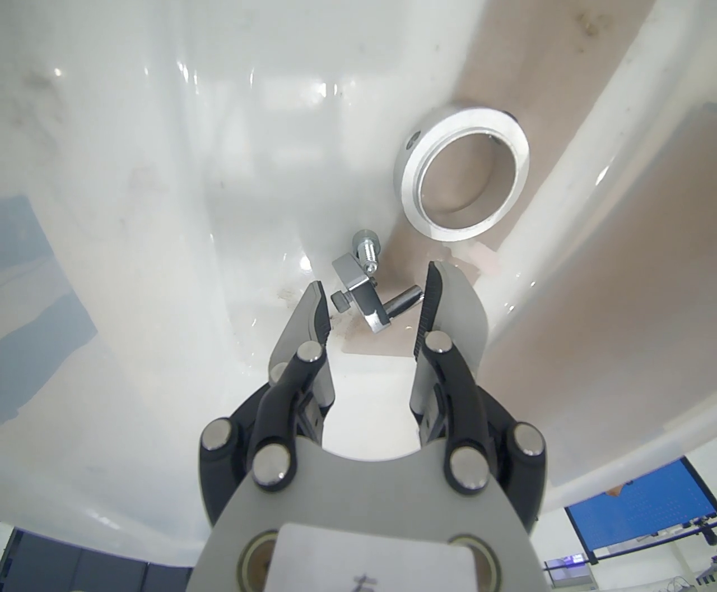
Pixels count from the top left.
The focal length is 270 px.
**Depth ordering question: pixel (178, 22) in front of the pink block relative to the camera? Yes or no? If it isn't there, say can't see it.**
can't see it

